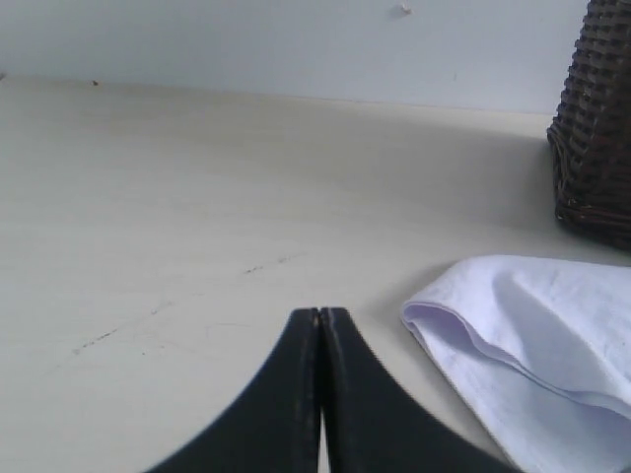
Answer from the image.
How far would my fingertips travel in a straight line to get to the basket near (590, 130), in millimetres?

403 mm.

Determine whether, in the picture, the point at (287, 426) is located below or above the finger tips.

Below.

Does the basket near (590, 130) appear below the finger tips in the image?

No.

